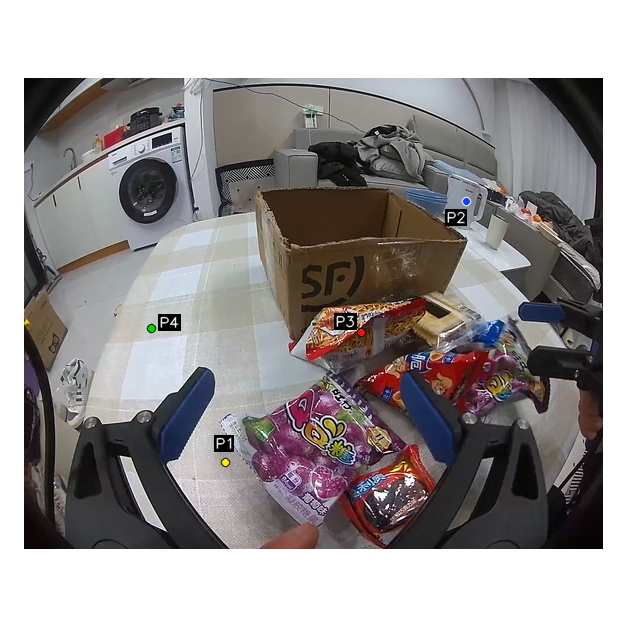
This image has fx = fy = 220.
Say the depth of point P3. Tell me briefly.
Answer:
Maybe 6.9 inches.
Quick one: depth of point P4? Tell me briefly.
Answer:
The depth is 9.9 inches.
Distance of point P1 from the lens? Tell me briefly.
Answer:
5.7 inches from the camera.
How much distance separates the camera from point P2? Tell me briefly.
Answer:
Approximately 32.0 inches.
